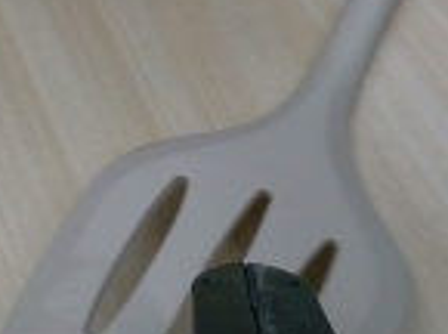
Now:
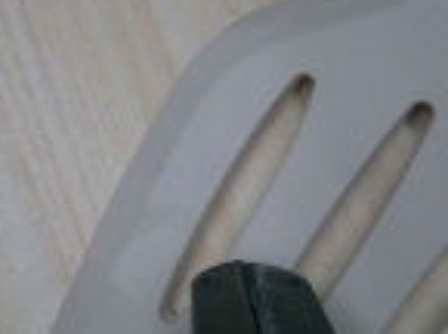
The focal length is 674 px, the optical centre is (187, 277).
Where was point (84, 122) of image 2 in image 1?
[29, 247]
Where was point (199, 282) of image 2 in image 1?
on the gripper
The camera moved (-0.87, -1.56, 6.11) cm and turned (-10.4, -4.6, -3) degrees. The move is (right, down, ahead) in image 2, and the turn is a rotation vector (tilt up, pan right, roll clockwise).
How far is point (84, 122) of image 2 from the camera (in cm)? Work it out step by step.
Match in image 1: (29, 247)
Lens distortion: small
With the camera's turn undone = (29, 247) rotated by (10.4, 4.6, 3) degrees = (87, 116)
Parallax in y = 116 - 122 = -6 px, too small to triangulate
Depth ≈ 12.5 cm
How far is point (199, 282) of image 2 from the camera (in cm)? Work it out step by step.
Match in image 1: it moves with the camera, so can't triangulate
Depth ≈ 10.5 cm
